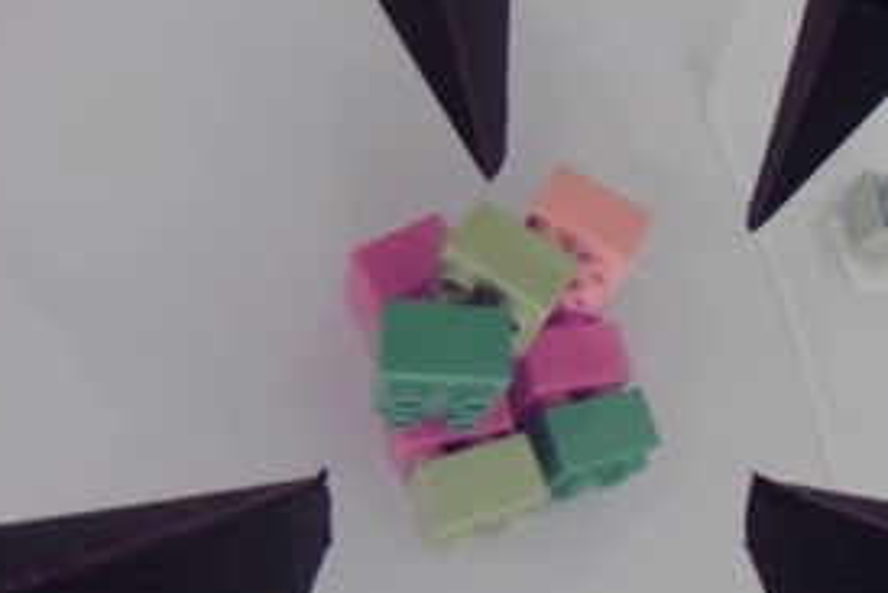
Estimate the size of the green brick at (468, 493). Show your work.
Actual size ≈ 3.5 cm
Edges: (416, 513), (538, 469)
Apparent size = sqrt((538 - 416)^2 + (513 - 469)^2) = 130 px
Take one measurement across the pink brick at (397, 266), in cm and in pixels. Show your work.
Actual size ≈ 3.9 cm
Edges: (348, 306), (446, 227)
Apparent size = sqrt((446 - 348)^2 + (306 - 227)^2) = 126 px
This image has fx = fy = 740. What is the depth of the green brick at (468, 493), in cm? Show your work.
Distance from the camera = focal length * actual size / apparent size = 740 * 3.5 / 130 = 19.9 cm
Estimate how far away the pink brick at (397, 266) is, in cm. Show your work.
Distance from the camera = focal length * actual size / apparent size = 740 * 3.9 / 126 = 22.9 cm
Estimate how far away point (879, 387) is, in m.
0.285
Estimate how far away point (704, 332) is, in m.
0.272
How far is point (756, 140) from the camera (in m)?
0.308
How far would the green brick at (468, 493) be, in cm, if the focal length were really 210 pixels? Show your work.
Distance from the camera = focal length * actual size / apparent size = 210 * 3.5 / 130 = 5.7 cm
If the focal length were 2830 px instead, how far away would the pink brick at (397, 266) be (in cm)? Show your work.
Distance from the camera = focal length * actual size / apparent size = 2830 * 3.9 / 126 = 87.6 cm
